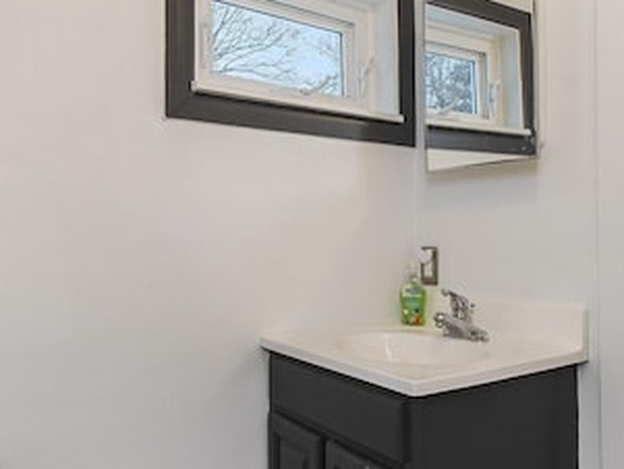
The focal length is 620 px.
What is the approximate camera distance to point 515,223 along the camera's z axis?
1.60 m

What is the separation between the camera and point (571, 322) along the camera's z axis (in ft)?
4.69

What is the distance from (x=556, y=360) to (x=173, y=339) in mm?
909

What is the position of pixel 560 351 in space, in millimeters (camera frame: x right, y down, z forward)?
(578, 271, 1386)

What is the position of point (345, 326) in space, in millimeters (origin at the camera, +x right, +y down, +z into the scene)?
(105, 269, 1827)

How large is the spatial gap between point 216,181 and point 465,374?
80 centimetres

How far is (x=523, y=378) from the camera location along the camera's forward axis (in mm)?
1317

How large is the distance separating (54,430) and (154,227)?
49 centimetres

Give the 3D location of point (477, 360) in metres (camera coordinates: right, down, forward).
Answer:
(0.38, 0.28, 1.39)

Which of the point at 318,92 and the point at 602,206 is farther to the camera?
the point at 318,92

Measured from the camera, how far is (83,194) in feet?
4.87

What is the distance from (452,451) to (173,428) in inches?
28.0

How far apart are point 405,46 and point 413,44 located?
4 cm

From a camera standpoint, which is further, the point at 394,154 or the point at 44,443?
the point at 394,154

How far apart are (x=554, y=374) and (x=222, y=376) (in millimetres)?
823

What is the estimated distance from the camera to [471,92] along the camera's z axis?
5.55 feet

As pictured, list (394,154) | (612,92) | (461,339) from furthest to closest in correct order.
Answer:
(394,154) > (461,339) > (612,92)

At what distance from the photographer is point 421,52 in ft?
6.21

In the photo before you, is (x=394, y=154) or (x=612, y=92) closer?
(x=612, y=92)

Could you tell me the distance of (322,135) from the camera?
5.84ft

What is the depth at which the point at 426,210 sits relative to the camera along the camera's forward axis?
1.92 meters

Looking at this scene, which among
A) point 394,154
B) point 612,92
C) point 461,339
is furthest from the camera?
point 394,154

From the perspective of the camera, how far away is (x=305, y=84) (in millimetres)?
1803
